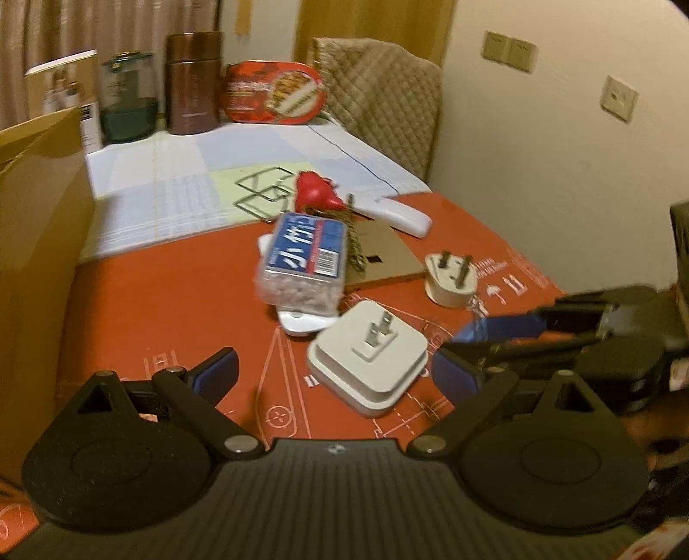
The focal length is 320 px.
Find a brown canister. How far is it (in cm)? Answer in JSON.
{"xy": [192, 69], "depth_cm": 43.1}
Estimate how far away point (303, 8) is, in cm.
53.5
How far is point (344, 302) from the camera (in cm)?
25.3
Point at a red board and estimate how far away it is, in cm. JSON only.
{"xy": [149, 309], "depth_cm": 21.6}
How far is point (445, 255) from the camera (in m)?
0.267
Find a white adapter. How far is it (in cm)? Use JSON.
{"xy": [369, 356], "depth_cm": 18.0}
